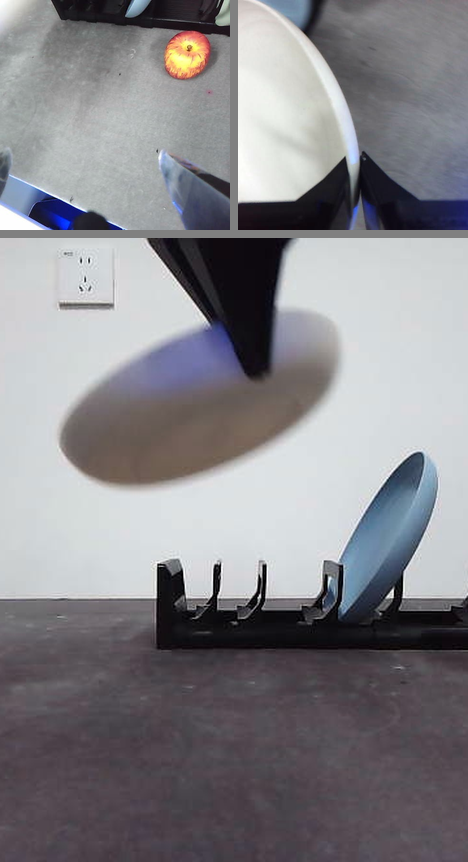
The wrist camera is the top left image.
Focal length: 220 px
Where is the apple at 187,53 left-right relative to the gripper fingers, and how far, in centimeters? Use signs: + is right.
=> 15.4
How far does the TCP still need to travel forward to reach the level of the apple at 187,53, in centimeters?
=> 22.8
